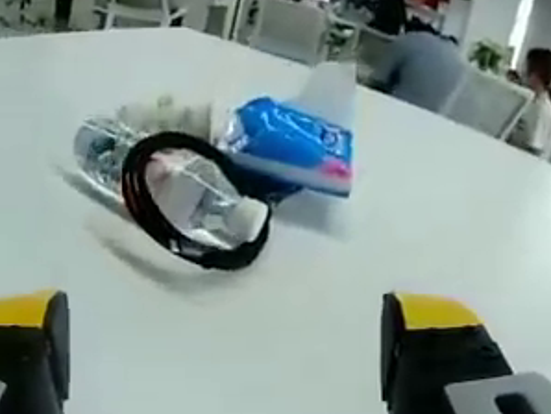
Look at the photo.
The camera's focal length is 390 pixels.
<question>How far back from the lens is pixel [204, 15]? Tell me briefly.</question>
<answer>362 centimetres, roughly.</answer>
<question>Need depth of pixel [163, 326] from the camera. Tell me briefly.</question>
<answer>About 23 centimetres.</answer>
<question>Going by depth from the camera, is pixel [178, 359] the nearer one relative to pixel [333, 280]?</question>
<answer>Yes.</answer>
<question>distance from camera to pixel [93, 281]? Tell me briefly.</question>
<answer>24 centimetres, roughly.</answer>
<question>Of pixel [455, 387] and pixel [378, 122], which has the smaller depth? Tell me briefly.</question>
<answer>Closer: pixel [455, 387]</answer>
